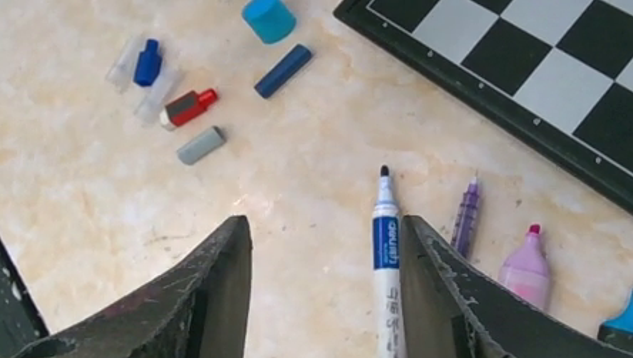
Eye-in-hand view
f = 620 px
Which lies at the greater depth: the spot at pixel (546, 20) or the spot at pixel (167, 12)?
That's the spot at pixel (167, 12).
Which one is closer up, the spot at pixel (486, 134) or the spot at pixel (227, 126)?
the spot at pixel (486, 134)
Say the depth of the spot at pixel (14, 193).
Roughly 44.9 cm.
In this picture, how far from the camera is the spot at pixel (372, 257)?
That's 33.8 cm.
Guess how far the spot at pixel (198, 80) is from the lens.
About 42.1 cm from the camera.
